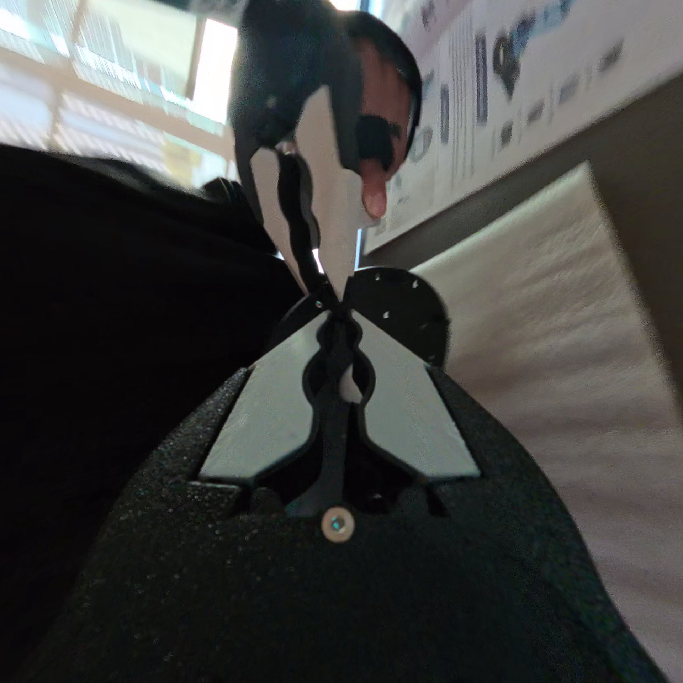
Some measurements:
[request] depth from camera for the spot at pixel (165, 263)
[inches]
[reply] 11.5 in
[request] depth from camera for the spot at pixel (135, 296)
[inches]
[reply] 9.9 in
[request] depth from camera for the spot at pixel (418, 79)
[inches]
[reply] 7.7 in
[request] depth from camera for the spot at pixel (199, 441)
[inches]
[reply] 2.8 in
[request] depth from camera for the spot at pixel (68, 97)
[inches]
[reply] 57.6 in
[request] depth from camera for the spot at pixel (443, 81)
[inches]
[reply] 11.8 in
